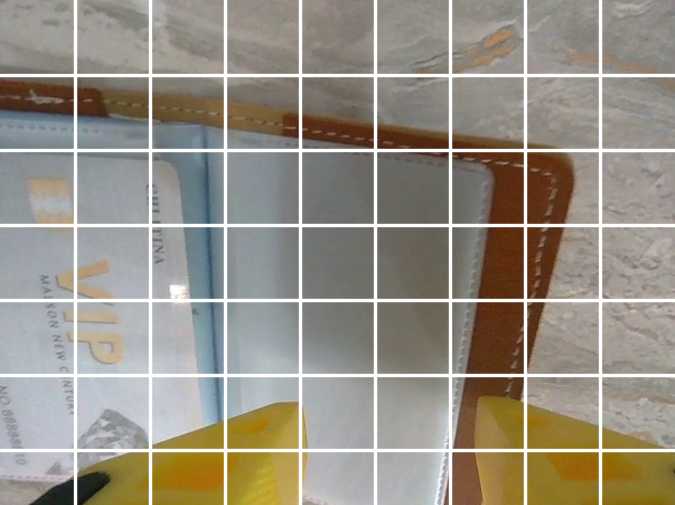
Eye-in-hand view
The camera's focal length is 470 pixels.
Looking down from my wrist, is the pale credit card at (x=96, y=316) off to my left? yep
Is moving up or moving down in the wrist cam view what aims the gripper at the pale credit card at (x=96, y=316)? up
